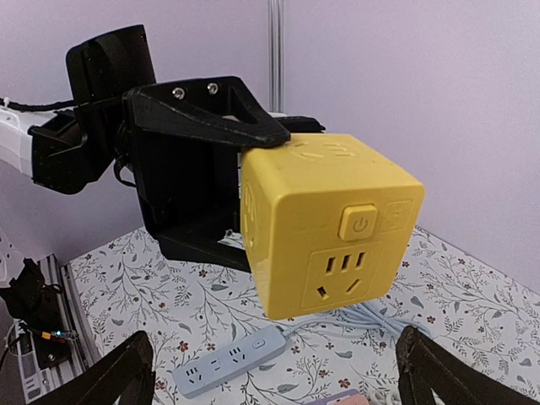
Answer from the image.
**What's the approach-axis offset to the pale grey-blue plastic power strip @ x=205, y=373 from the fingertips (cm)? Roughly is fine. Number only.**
15

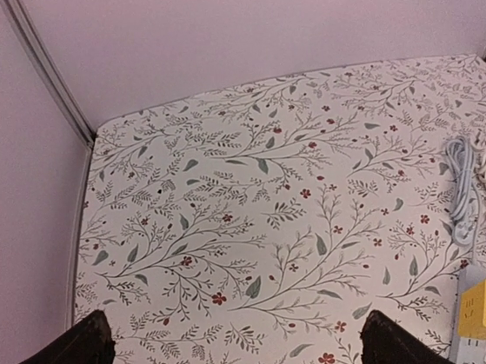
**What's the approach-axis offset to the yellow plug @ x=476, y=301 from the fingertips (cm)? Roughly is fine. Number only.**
10

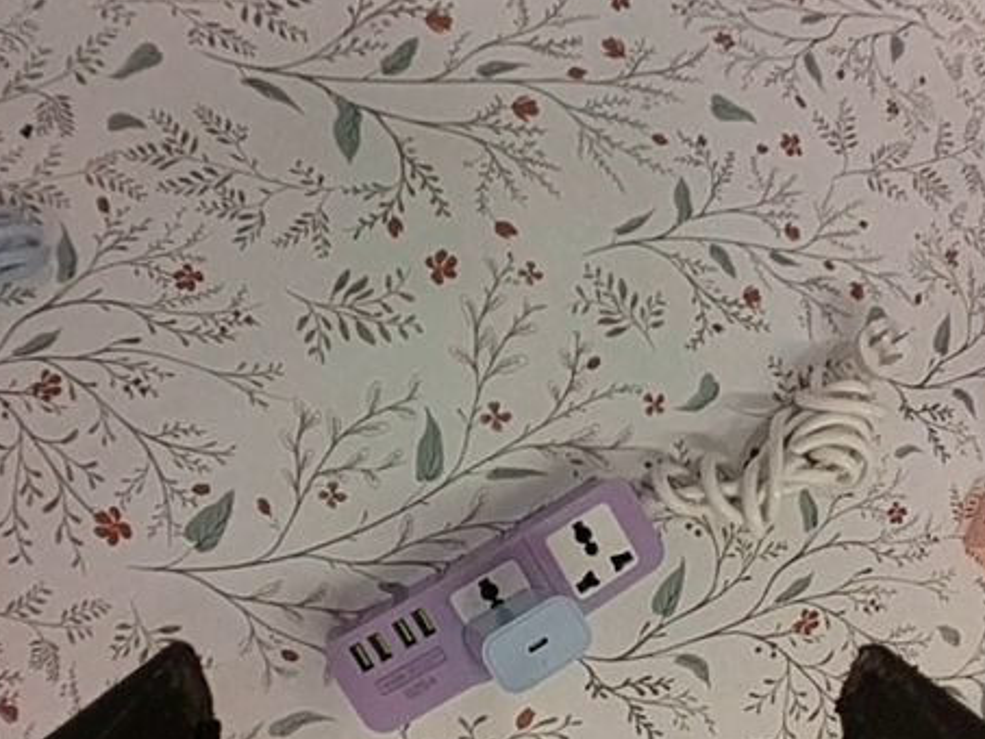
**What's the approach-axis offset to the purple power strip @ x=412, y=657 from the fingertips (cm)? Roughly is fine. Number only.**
14

